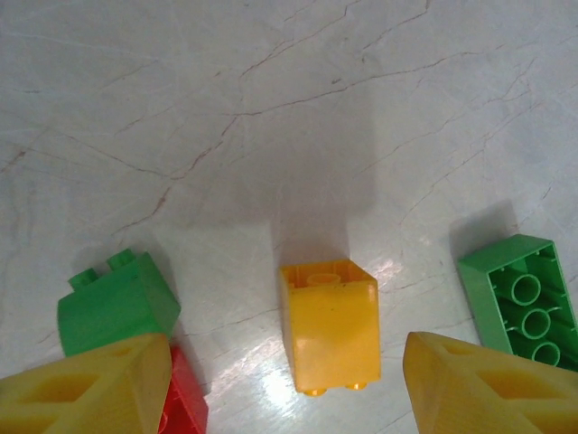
Which half of the photo could you skip when looking for the red brick near (184, 410), right or left? Answer: right
Which is horizontally closer to the image's right edge, the upturned green brick near (518, 298) or the red brick near (184, 410)? Answer: the upturned green brick
If a vertical line is drawn on the image halfway between the orange brick near (330, 326) and the upturned green brick near (518, 298), is the orange brick near (330, 326) to its right or left? Answer: left
